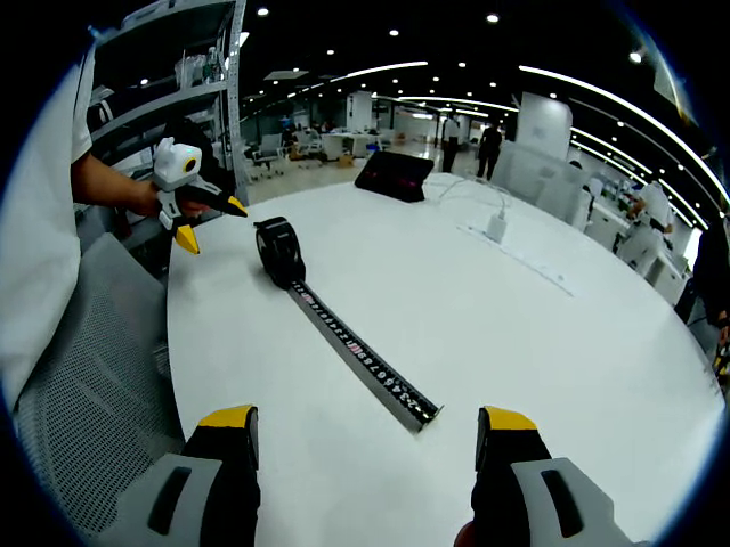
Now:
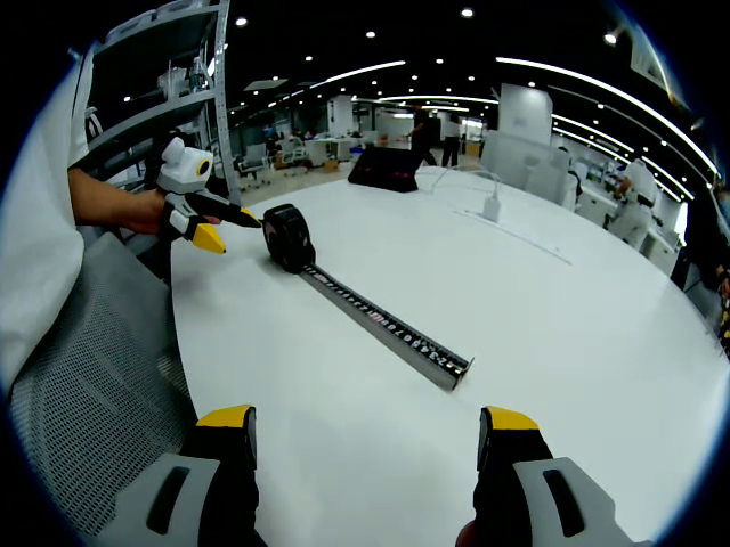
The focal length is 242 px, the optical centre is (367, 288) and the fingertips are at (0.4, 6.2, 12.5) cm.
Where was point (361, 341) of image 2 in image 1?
[336, 371]
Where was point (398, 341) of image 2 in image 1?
[372, 377]
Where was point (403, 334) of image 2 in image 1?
[378, 370]
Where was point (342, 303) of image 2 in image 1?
[324, 328]
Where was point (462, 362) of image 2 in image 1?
[431, 408]
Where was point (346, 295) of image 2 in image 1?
[329, 320]
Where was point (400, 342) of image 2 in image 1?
[374, 379]
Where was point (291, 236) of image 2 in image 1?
[280, 252]
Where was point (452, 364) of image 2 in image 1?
[421, 408]
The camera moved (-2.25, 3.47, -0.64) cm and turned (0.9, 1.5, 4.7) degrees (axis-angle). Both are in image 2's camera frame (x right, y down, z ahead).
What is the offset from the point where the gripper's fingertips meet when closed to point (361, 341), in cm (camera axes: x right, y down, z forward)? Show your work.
Match in image 1: (336, 371)
Lens distortion: too large to triangulate
Depth by eye: about 22.1 cm
Right of the camera = (x - centre x) * depth / focal length = (361 - 367) * 22.1 / 242 = -0.5 cm
Down from the camera = (y - centre y) * depth / focal length = (341 - 288) * 22.1 / 242 = 4.8 cm
From the fingertips = (right, down, depth) - fingertips = (-0.5, 4.8, 22.1) - (0.4, 6.2, 12.5) = (-0.9, -1.4, 9.6) cm
Between the fingers? no
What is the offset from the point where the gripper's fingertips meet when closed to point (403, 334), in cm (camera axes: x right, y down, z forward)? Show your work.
Match in image 1: (378, 370)
Lens distortion: too large to triangulate
Depth by eye: about 21.7 cm
Right of the camera = (x - centre x) * depth / focal length = (403 - 367) * 21.7 / 242 = 3.2 cm
Down from the camera = (y - centre y) * depth / focal length = (334 - 288) * 21.7 / 242 = 4.1 cm
From the fingertips = (right, down, depth) - fingertips = (3.2, 4.1, 21.7) - (0.4, 6.2, 12.5) = (2.8, -2.1, 9.2) cm
Between the fingers? no
